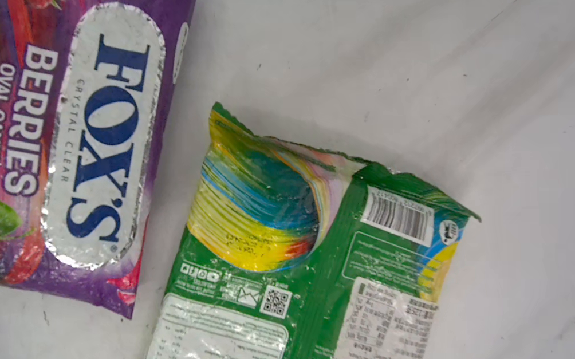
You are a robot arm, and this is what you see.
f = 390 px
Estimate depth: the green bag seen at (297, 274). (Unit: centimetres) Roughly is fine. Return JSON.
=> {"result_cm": 17}
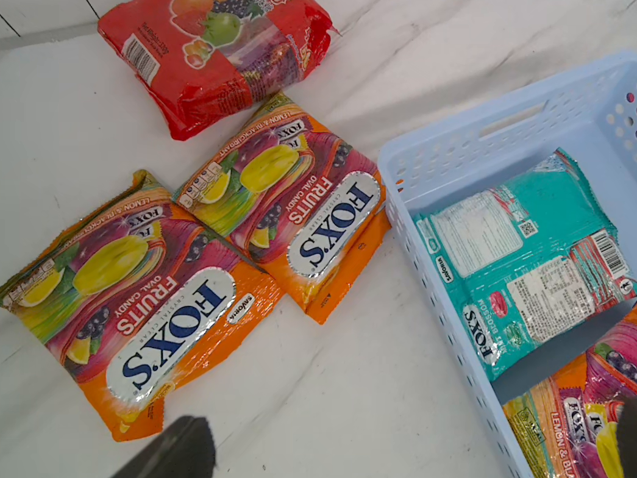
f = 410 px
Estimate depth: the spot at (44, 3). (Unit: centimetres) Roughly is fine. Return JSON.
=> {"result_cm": 42}
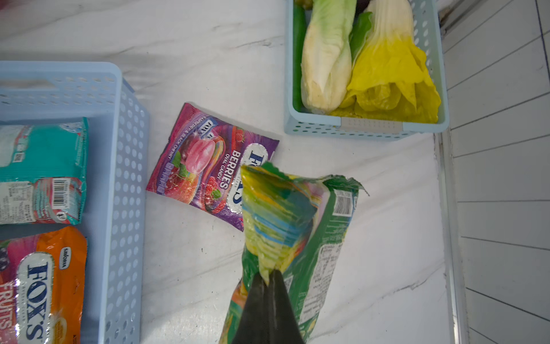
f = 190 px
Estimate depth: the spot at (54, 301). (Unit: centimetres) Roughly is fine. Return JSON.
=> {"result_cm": 22}
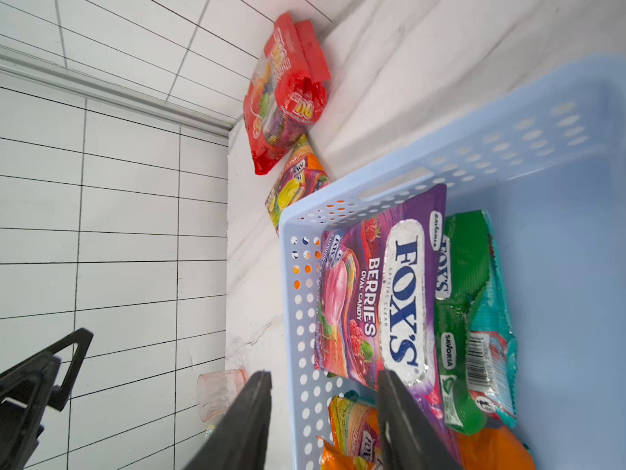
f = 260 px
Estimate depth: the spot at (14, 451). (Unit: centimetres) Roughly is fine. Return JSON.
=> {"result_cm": 20}
